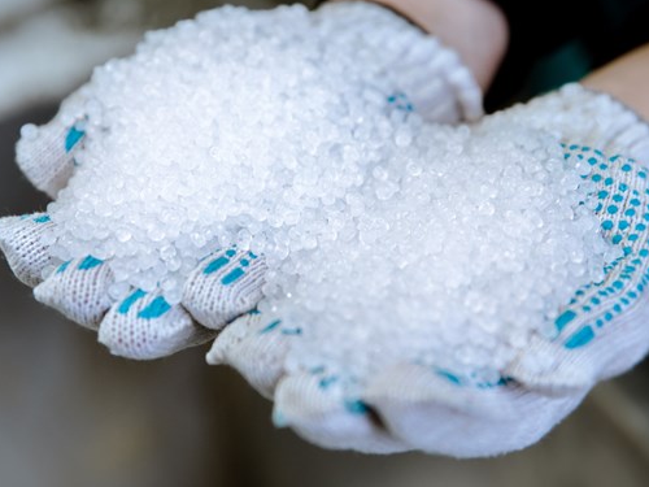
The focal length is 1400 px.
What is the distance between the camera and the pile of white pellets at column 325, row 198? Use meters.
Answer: That's 0.452m.
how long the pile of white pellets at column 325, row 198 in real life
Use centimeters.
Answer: I'd put the pile of white pellets at column 325, row 198 at 17.5cm.
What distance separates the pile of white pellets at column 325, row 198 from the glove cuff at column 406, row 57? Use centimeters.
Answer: 8.3cm
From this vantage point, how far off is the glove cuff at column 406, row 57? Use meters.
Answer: Roughly 0.509m.
